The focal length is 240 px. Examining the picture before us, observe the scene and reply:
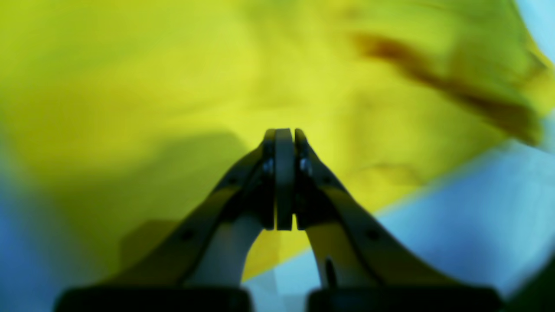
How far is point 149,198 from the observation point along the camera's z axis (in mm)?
136

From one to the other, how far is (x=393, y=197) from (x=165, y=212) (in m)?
0.150

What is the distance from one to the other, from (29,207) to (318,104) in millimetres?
177

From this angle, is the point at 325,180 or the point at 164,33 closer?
the point at 325,180

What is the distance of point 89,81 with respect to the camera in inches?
5.10

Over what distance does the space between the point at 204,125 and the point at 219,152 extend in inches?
0.74

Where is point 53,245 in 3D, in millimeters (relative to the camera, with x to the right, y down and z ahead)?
(-124, 47, 125)

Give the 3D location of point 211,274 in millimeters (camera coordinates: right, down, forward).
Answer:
(-19, 32, 64)

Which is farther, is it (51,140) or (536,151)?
(536,151)

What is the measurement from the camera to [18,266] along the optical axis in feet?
0.397

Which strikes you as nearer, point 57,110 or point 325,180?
point 325,180

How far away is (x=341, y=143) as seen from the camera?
0.166m

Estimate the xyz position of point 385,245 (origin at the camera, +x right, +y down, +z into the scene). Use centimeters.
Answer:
(2.6, 2.2, 6.0)

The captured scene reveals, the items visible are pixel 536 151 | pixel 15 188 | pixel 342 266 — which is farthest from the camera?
pixel 536 151

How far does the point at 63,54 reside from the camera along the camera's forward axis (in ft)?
0.414

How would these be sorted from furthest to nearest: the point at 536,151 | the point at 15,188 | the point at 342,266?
the point at 536,151 > the point at 15,188 > the point at 342,266

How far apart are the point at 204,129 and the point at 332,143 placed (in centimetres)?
8.6

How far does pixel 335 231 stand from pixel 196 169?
0.101 m

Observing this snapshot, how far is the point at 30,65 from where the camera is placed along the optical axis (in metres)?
0.122

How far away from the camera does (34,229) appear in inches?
4.84

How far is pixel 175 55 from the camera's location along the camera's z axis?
0.141m

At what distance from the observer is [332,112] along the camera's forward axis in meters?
0.166

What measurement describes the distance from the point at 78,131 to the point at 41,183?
3.3 centimetres
